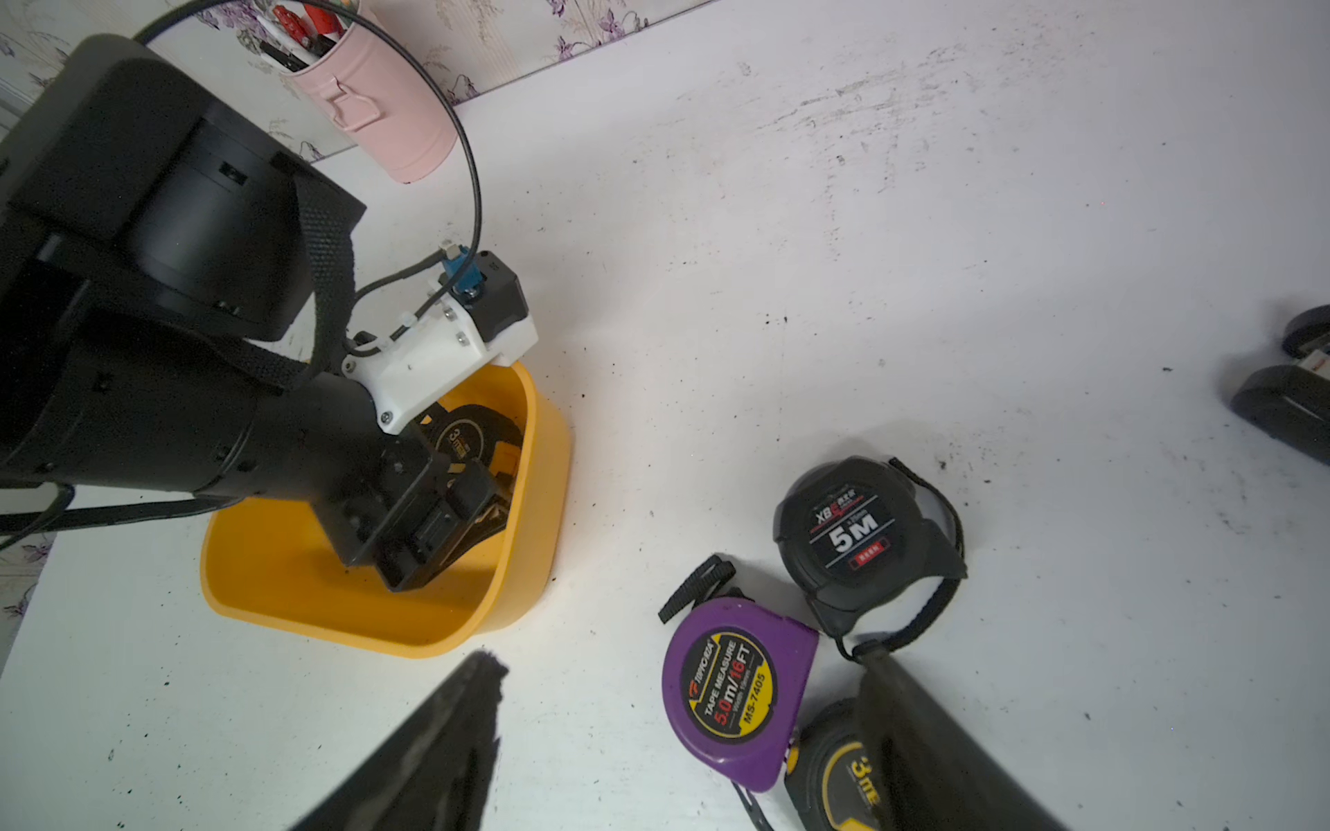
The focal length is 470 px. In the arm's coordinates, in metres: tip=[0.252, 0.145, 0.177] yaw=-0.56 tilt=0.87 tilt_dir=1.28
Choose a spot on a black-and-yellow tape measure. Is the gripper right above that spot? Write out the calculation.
Black-and-yellow tape measure: at (835, 777)
Where the gripper would land: (762, 637)
Offset right in the picture ~ 0.027 m
Offset up in the picture ~ -0.049 m
Picture right, in the arm's axes = (cos(yaw), sin(yaw)) = (cos(-0.56), sin(-0.56)) = (0.847, -0.531)
Picture up, in the arm's axes = (-sin(yaw), cos(yaw)) = (0.531, 0.847)
Move = offset right * picture right + offset up * picture up = 0.027 * (0.847, -0.531) + (-0.049) * (0.531, 0.847) = (-0.003, -0.056) m
Goal = tip + move = (0.252, 0.145) + (-0.003, -0.056) = (0.249, 0.089) m
Length of the move = sqrt((-0.003)**2 + (-0.056)**2) = 0.056 m
Lined up (within 0.02 m)? 0.056 >= 0.02, so no
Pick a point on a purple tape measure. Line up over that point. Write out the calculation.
Purple tape measure: at (726, 692)
Where the gripper would land: (762, 637)
Offset right in the picture ~ -0.017 m
Offset up in the picture ~ -0.021 m
Picture right, in the arm's axes = (cos(yaw), sin(yaw)) = (cos(-0.56), sin(-0.56)) = (0.847, -0.531)
Picture up, in the arm's axes = (-sin(yaw), cos(yaw)) = (0.531, 0.847)
Move = offset right * picture right + offset up * picture up = -0.017 * (0.847, -0.531) + (-0.021) * (0.531, 0.847) = (-0.026, -0.009) m
Goal = tip + move = (0.252, 0.145) + (-0.026, -0.009) = (0.226, 0.136) m
Length of the move = sqrt((-0.026)**2 + (-0.009)**2) = 0.028 m
Lined up already (within 0.02 m)? 0.028 >= 0.02, so no
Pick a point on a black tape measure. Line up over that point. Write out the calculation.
Black tape measure: at (855, 532)
Where the gripper would land: (762, 637)
Offset right in the picture ~ 0.046 m
Offset up in the picture ~ 0.043 m
Picture right, in the arm's axes = (cos(yaw), sin(yaw)) = (cos(-0.56), sin(-0.56)) = (0.847, -0.531)
Picture up, in the arm's axes = (-sin(yaw), cos(yaw)) = (0.531, 0.847)
Move = offset right * picture right + offset up * picture up = 0.046 * (0.847, -0.531) + 0.043 * (0.531, 0.847) = (0.062, 0.012) m
Goal = tip + move = (0.252, 0.145) + (0.062, 0.012) = (0.314, 0.157) m
Length of the move = sqrt(0.062**2 + 0.012**2) = 0.063 m
Lined up already (within 0.02 m)? 0.063 >= 0.02, so no
